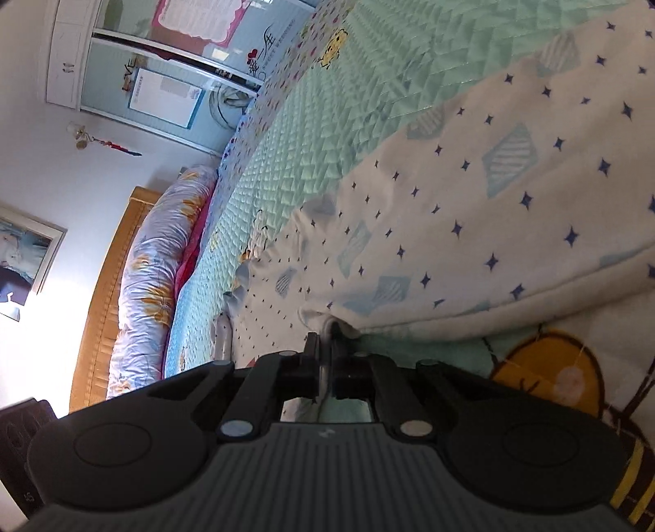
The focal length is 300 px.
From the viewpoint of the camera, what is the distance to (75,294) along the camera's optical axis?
1.344m

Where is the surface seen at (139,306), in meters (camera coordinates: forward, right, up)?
(1.074, -0.789, -0.153)

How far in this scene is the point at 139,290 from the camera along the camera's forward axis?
3.613ft

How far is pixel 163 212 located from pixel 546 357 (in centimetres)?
156.5

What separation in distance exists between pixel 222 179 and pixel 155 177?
1.116 metres

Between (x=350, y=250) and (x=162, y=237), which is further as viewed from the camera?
(x=162, y=237)

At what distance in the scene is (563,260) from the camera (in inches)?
2.83

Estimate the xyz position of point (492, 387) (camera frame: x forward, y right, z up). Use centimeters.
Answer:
(7.1, 4.4, -3.2)

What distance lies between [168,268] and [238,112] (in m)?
1.564

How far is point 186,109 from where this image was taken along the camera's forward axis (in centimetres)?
203.2

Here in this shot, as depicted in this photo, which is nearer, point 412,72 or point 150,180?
point 412,72

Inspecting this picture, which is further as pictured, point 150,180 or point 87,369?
point 150,180

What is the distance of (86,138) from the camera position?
5.547ft

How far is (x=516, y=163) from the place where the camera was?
94mm

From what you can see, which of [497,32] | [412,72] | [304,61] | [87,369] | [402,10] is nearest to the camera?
[497,32]

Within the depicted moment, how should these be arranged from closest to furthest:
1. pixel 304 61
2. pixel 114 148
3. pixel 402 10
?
pixel 402 10 → pixel 304 61 → pixel 114 148

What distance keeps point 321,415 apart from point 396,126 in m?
0.178

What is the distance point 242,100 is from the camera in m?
2.053

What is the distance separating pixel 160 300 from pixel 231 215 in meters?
0.703

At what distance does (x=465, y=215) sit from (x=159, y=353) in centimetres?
123.8

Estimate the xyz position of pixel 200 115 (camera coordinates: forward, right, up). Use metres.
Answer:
(2.101, -1.066, 1.255)

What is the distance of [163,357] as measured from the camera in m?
1.067

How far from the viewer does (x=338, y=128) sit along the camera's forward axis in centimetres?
26.6
